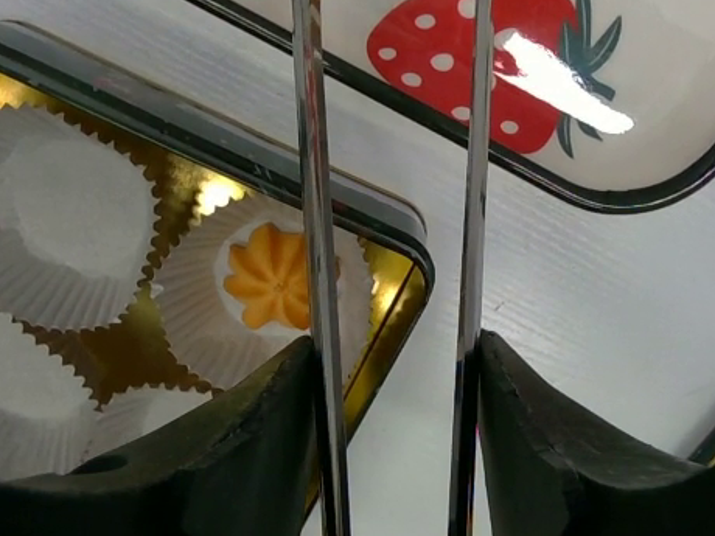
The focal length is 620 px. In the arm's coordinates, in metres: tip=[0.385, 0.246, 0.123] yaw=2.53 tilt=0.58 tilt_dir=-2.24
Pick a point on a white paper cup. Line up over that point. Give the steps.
White paper cup: pixel (38, 212)
Where the gripper would land: (397, 284)
Gap right in the picture ≈ -0.128 m
Gap up in the picture ≈ 0.020 m
Picture right, in the arm's axes = (cos(yaw), sin(yaw)) = (cos(2.53), sin(2.53)) = (-0.819, 0.574)
Picture up, in the arm's axes = (-sin(yaw), cos(yaw)) = (-0.574, -0.819)
Move = gap right × picture right + gap up × picture up = -0.128 × (-0.819, 0.574) + 0.020 × (-0.574, -0.819) = (0.093, -0.090) m
Target = tip + move = (0.385, 0.246) + (0.093, -0.090) = (0.478, 0.156) m
Distance to move = √(0.093² + (-0.090)²) = 0.129 m
Lined up to begin with (within 0.02 m)? 0.129 ≥ 0.02, so no
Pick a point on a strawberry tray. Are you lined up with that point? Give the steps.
Strawberry tray: pixel (656, 14)
Where the gripper would land: (397, 284)
Gap right in the picture ≈ 0.089 m
Gap up in the picture ≈ 0.082 m
Picture right, in the arm's axes = (cos(yaw), sin(yaw)) = (cos(2.53), sin(2.53)) = (-0.819, 0.574)
Picture up, in the arm's axes = (-sin(yaw), cos(yaw)) = (-0.574, -0.819)
Move = gap right × picture right + gap up × picture up = 0.089 × (-0.819, 0.574) + 0.082 × (-0.574, -0.819) = (-0.120, -0.016) m
Target = tip + move = (0.385, 0.246) + (-0.120, -0.016) = (0.265, 0.230) m
Distance to move = √((-0.120)² + (-0.016)²) = 0.121 m
Lined up (within 0.02 m)? 0.121 ≥ 0.02, so no
